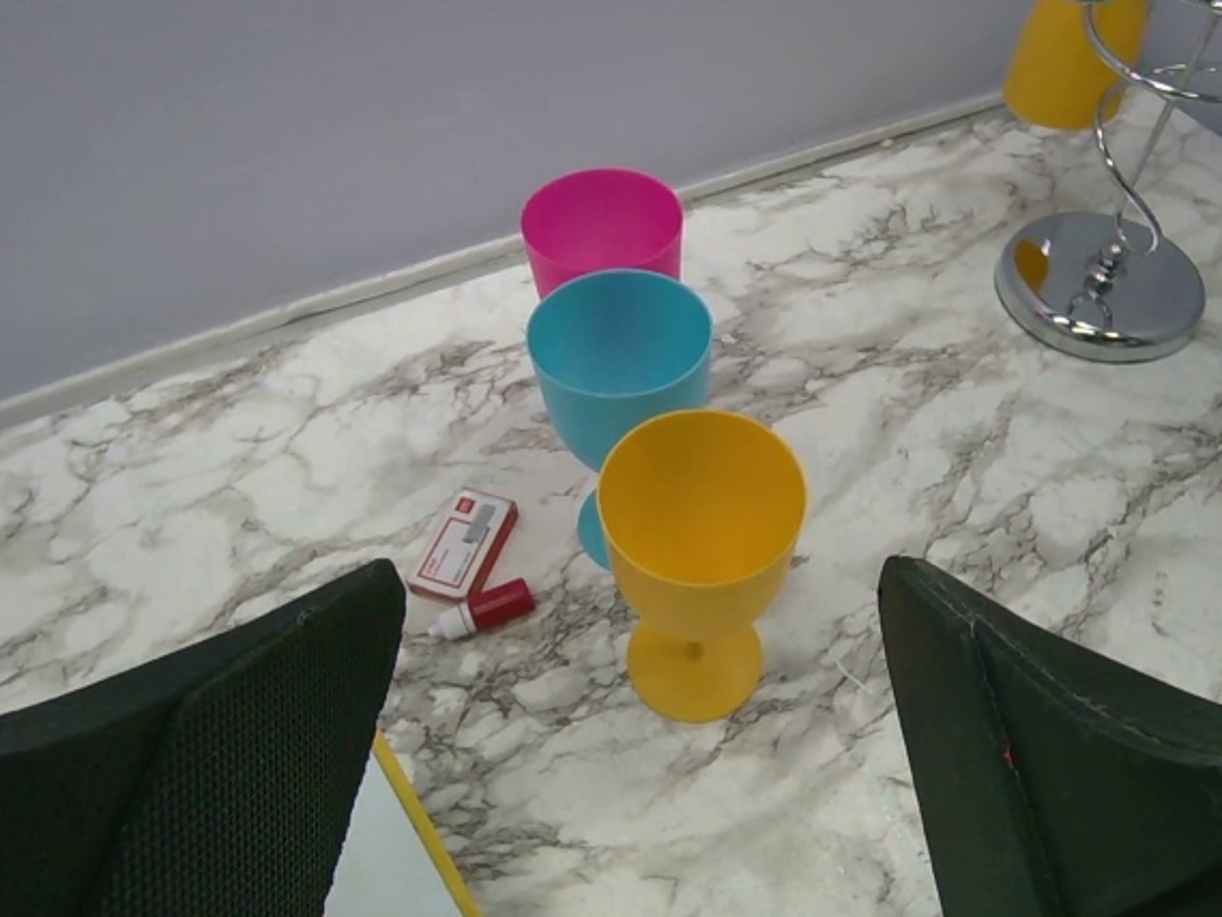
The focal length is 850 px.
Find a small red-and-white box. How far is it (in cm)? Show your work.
Location: (452, 570)
Endpoints: (439, 597), (489, 495)
Size in pixels = √((489 − 439)² + (597 − 495)²) = 114 px
True size ≈ 7.0 cm
Depth = focal length × true size ÷ size in pixels = 850 × 7.0 ÷ 114 = 52.2 cm
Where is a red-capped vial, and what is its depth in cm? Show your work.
Location: (505, 602)
Endpoints: (428, 633), (530, 593)
Size in pixels = √((530 − 428)² + (633 − 593)²) = 110 px
True size ≈ 6.0 cm
Depth = focal length × true size ÷ size in pixels = 850 × 6.0 ÷ 110 = 46.4 cm
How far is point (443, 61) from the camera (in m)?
0.56
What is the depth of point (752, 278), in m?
0.64
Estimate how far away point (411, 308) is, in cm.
63.1
